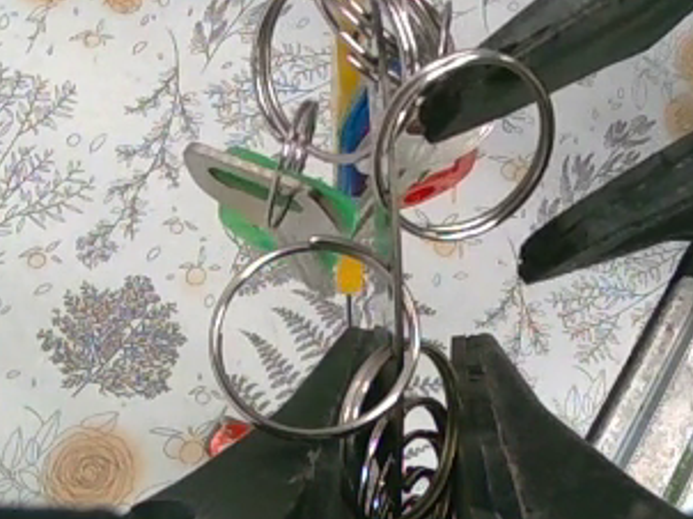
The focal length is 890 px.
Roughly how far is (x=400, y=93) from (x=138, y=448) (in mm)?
331

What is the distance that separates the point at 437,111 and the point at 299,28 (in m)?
0.380

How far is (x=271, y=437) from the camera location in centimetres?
9.8

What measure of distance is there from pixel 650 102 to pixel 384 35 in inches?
16.08

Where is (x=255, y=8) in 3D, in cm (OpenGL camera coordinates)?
(-4.7, 13.3, -47.5)

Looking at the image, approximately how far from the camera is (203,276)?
42.9 centimetres

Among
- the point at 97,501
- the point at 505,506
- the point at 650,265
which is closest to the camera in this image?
the point at 505,506

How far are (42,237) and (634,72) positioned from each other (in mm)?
321

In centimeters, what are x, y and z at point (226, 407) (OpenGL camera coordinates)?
(-5.3, -6.7, -41.2)

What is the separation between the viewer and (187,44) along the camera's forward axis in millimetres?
464

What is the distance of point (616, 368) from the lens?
1.423 feet

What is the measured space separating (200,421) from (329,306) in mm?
78

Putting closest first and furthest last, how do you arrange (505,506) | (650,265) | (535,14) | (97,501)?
(505,506), (535,14), (97,501), (650,265)

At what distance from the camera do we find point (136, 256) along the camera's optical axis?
0.429 m

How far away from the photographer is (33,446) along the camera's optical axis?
0.400 metres

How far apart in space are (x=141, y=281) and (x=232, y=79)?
11.4cm

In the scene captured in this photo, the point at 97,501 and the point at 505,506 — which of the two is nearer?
the point at 505,506

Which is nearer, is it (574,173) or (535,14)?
(535,14)

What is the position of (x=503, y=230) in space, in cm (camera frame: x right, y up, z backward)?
(8.0, 1.5, -44.9)

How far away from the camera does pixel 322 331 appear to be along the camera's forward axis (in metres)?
0.426

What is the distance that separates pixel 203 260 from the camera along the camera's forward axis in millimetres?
432

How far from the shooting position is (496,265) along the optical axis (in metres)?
0.444
